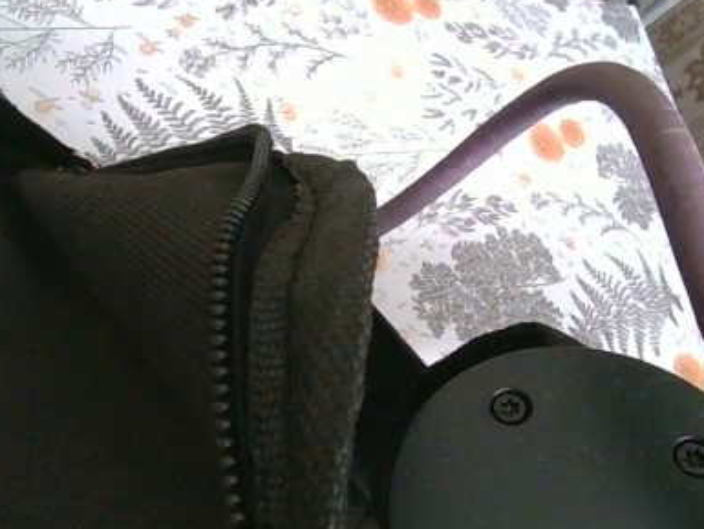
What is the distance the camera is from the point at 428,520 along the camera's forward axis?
10.7 centimetres

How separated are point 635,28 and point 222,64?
500mm

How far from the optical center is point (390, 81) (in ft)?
1.939

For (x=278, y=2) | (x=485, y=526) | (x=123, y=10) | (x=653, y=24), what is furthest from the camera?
(x=653, y=24)

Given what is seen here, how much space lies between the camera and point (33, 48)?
0.443 metres

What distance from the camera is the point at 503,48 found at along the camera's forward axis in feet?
2.231

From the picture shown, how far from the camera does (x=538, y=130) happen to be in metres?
0.661

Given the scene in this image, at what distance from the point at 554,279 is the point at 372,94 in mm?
211

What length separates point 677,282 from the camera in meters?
0.680

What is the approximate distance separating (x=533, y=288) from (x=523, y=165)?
11.5 cm

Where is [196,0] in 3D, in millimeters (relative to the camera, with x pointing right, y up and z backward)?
(-114, 191, -523)

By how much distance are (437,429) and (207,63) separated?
0.441 metres

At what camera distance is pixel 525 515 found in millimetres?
105

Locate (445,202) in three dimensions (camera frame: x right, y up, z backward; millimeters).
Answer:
(71, 48, -572)

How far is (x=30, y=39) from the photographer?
1.455ft

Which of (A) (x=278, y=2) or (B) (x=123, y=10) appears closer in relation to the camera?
(B) (x=123, y=10)

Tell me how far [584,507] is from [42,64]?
0.438 m

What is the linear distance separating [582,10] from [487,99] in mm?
207

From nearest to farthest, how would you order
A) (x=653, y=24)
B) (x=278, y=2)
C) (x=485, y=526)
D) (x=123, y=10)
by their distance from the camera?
(x=485, y=526) < (x=123, y=10) < (x=278, y=2) < (x=653, y=24)

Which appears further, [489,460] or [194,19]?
[194,19]

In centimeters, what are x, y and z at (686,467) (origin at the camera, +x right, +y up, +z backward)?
(4.8, -2.9, -10.5)

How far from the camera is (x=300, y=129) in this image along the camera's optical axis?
526 mm

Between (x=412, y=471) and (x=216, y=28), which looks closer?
(x=412, y=471)
